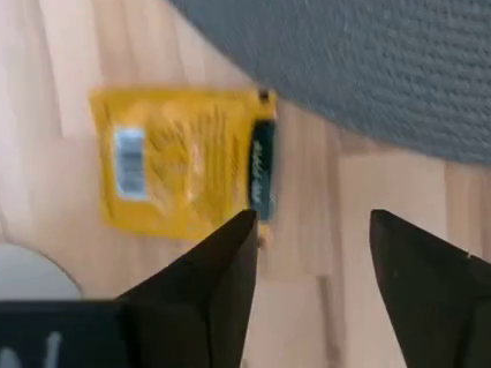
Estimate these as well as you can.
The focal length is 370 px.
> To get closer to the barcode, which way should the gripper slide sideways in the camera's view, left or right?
left
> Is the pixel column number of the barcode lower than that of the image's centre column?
yes
